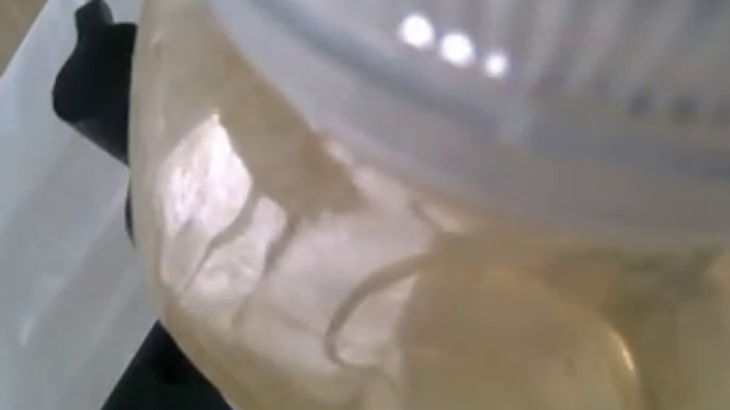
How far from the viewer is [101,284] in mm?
275

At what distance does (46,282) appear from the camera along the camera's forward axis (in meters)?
0.26

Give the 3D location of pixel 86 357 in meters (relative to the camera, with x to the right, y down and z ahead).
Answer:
(-0.104, 0.057, 0.272)

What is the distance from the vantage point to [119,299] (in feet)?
0.93

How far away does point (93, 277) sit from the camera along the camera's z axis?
0.890 ft

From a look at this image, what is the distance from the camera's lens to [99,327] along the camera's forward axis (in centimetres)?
27.6

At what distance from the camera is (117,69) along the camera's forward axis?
0.19 m

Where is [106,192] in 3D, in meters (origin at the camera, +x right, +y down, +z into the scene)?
(-0.095, -0.005, 0.266)

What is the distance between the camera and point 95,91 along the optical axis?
183mm

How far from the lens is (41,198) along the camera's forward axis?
0.25 metres

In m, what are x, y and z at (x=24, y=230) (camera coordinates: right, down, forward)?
(-0.115, 0.009, 0.248)

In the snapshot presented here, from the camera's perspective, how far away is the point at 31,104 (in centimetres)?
24.4
